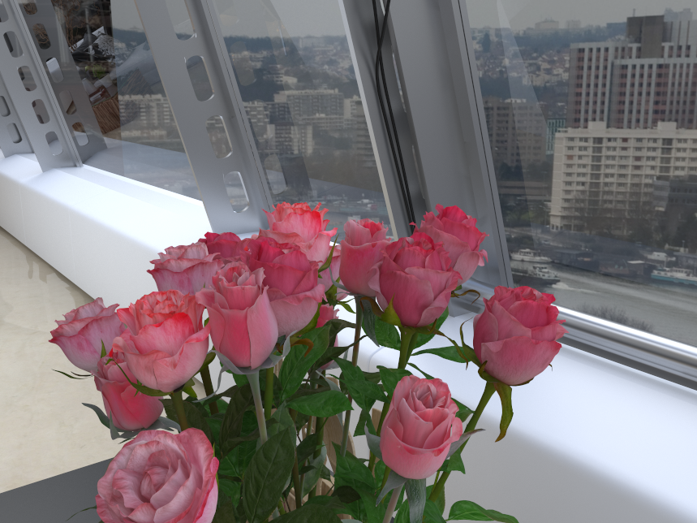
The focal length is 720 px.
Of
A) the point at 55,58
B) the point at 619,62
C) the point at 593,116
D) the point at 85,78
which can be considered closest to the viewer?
the point at 619,62

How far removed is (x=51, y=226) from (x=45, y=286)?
0.49m

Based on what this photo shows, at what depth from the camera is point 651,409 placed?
5.99ft

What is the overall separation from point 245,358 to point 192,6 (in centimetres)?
324

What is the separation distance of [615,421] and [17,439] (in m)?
2.52

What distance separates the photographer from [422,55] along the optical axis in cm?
214

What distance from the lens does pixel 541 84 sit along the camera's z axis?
2.00 metres

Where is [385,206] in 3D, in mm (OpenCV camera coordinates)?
(146, -220, 2884)

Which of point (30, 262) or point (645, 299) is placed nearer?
point (645, 299)

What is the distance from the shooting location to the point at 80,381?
3737 mm

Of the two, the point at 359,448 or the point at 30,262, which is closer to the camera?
the point at 359,448

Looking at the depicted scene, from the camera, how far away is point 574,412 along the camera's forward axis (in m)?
1.89

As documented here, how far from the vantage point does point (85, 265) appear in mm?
4962

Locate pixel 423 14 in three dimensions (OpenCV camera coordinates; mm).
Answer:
(220, -730, 2108)

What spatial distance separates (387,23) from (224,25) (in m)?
1.45

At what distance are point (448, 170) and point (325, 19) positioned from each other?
0.81 meters

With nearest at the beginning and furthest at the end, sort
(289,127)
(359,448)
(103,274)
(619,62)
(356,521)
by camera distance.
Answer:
(356,521), (619,62), (359,448), (289,127), (103,274)

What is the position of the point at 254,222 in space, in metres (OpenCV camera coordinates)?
(-0.49, -0.21, 3.77)

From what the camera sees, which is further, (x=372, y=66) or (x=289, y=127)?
(x=289, y=127)

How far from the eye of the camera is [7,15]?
19.6 feet

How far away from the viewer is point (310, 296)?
17.4 inches

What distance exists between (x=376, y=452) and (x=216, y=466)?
0.38 ft

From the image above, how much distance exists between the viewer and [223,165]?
11.8 feet
